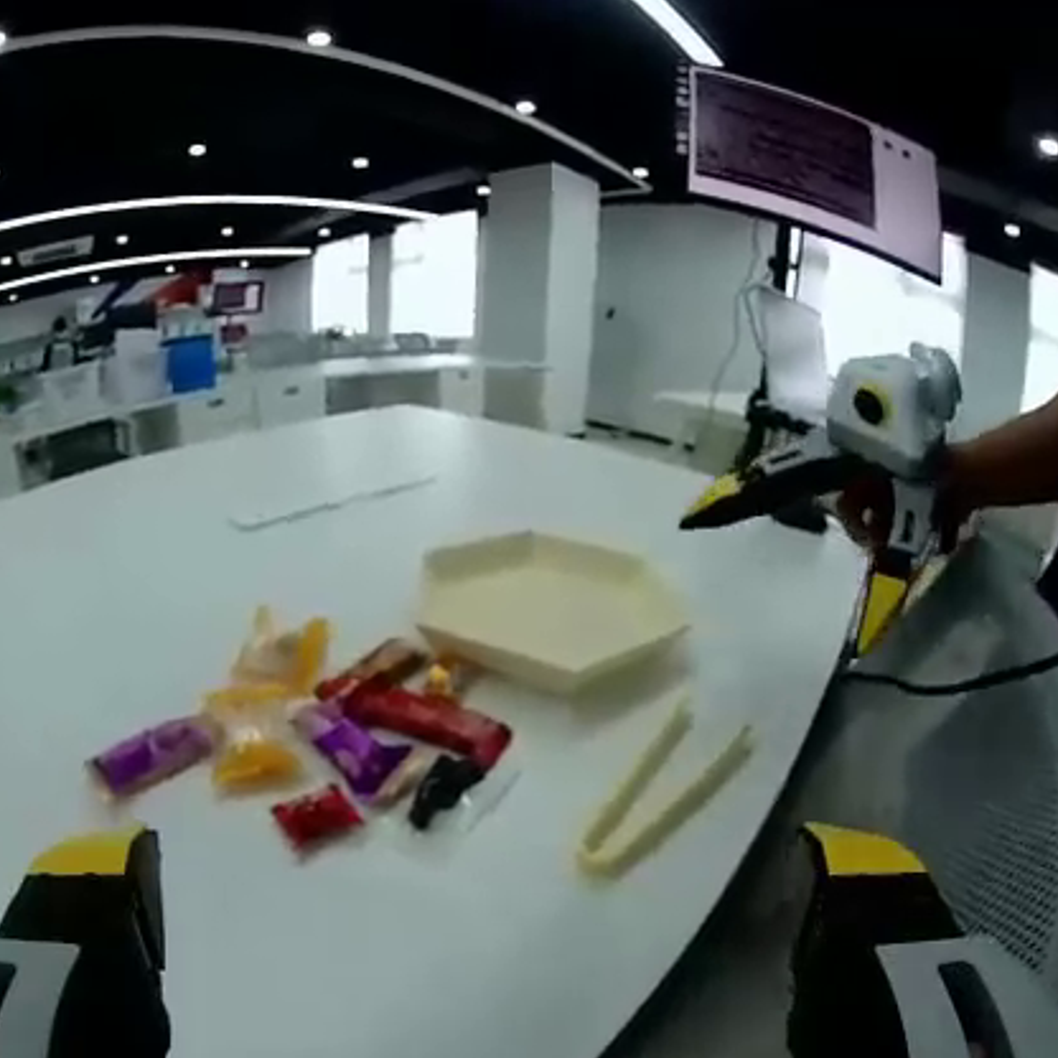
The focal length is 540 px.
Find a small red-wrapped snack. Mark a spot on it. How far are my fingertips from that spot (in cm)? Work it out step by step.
Where the fingertips would meet: at (462, 811), depth: about 12.4 cm
Small red-wrapped snack: at (431, 718), depth: about 30.0 cm
Forward = object depth - fingertip depth = 30.0 - 12.4 = 17.6 cm
Right of the fingertips: about -2.1 cm
Down from the fingertips: about 1.4 cm
Straight-line distance = sqrt(forward^2 + right^2 + down^2) = sqrt(17.6^2 + (-2.1)^2 + 1.4^2) = 17.8 cm
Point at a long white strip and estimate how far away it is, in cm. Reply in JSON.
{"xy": [242, 253], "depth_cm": 540.4}
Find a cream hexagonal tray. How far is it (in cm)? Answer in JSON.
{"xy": [555, 611], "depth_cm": 43.0}
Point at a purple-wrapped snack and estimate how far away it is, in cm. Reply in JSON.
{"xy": [141, 761], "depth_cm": 24.5}
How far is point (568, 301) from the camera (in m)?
4.023
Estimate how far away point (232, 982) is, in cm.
16.2
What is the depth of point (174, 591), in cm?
44.9
